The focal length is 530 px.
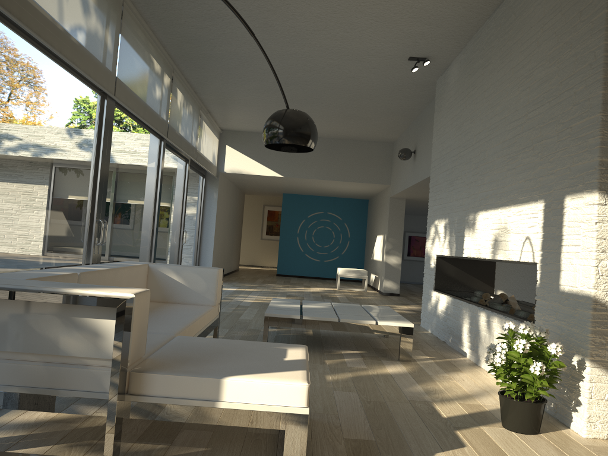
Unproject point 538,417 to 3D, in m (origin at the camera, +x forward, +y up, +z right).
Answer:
(2.70, -1.01, 1.21)

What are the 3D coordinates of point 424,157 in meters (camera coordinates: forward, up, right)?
(7.65, 0.92, 1.75)

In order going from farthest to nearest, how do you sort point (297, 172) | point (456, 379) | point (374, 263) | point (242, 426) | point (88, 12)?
point (374, 263), point (297, 172), point (88, 12), point (456, 379), point (242, 426)

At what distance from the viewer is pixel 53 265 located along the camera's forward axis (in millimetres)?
3990

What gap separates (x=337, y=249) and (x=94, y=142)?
982 centimetres

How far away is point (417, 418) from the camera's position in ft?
9.31

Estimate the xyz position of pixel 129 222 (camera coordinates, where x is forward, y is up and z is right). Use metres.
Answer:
(5.67, -0.02, -1.88)

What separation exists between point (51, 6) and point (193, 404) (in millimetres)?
2942

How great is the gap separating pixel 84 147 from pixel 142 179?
64.1 inches

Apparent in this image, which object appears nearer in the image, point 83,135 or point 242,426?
point 242,426

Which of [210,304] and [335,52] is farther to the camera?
[335,52]

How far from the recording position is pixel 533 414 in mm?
2691

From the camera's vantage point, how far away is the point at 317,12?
16.1 ft

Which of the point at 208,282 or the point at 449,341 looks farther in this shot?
the point at 449,341

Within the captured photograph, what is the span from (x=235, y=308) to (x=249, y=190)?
738 cm

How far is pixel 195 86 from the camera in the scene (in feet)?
25.0

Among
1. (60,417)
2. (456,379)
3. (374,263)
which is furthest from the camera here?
(374,263)

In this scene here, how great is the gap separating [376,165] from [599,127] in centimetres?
777

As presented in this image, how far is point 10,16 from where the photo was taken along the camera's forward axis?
3055mm

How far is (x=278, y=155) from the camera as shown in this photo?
10539mm

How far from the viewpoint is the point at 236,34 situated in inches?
219

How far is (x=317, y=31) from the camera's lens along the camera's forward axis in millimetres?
5334

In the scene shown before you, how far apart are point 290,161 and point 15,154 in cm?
739
